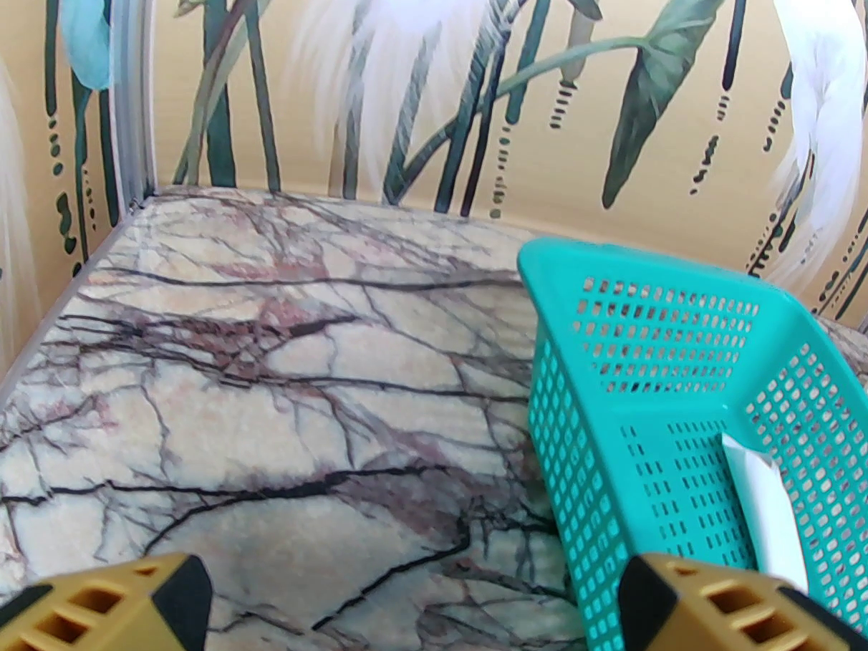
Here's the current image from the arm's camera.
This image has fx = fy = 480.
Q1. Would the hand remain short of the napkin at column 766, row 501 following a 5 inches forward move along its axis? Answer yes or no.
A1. No

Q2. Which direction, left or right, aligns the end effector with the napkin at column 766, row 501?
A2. right

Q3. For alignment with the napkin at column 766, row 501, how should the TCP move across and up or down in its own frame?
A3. Right 8.9 inches and down 4.0 inches

